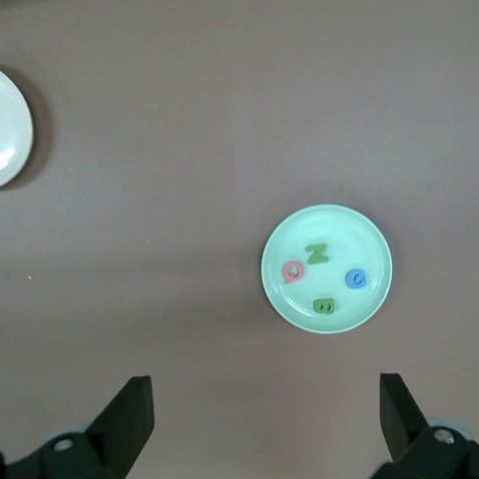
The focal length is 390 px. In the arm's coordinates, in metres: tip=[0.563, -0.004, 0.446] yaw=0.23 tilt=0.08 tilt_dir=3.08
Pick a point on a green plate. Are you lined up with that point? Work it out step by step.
Green plate: pixel (325, 268)
Going straight down, the gripper lands at: (303, 252)
Offset right in the image ~ 0.035 m
Offset up in the image ~ -0.027 m
Image right, in the arm's axes = (cos(yaw), sin(yaw)) = (cos(0.23), sin(0.23)) = (0.974, 0.228)
Image up, in the arm's axes = (-sin(yaw), cos(yaw)) = (-0.228, 0.974)
Move = offset right * image right + offset up * image up = 0.035 * (0.974, 0.228) + (-0.027) * (-0.228, 0.974) = (0.040, -0.018) m
Goal = tip + move = (0.563, -0.004) + (0.040, -0.018) = (0.603, -0.022) m
Distance to move = sqrt(0.040**2 + (-0.018)**2) = 0.044 m
Lined up (within 0.02 m)? 0.044 >= 0.02, so no
